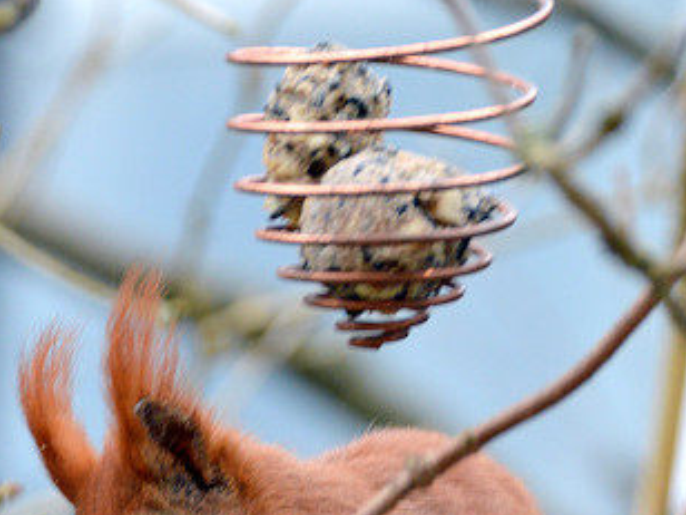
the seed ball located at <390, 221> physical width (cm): 5.5
